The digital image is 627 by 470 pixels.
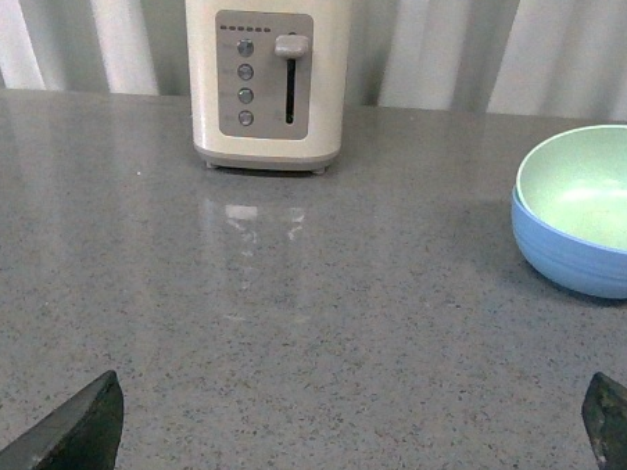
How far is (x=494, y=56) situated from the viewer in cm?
78.0

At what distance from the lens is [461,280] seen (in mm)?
405

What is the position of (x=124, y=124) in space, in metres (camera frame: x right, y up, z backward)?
(-0.241, 0.140, -0.706)

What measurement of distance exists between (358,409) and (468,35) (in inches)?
24.69

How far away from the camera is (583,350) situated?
1.119 ft

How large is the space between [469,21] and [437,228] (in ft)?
1.328

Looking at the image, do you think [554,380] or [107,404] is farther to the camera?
[554,380]

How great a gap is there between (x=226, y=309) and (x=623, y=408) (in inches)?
11.44

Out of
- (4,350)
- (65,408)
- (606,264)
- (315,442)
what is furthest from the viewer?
(606,264)

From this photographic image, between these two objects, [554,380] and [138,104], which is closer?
[554,380]

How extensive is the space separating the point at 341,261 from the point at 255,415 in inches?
6.67

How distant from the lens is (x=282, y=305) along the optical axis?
0.367 m

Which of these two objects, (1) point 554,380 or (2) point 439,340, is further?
(2) point 439,340

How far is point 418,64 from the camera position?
30.69 inches

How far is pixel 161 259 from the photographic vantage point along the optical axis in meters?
0.411

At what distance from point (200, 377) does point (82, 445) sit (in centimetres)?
22.8

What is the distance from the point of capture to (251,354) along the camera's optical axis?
0.320 meters

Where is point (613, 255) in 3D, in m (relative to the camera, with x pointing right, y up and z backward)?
(0.183, -0.013, -0.341)

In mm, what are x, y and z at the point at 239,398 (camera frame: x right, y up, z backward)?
(-39, -87, -288)

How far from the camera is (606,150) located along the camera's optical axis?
1.424 feet

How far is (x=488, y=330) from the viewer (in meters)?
0.353

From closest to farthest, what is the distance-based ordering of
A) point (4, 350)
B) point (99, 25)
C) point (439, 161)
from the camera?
1. point (4, 350)
2. point (439, 161)
3. point (99, 25)

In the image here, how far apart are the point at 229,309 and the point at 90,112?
1.649 ft
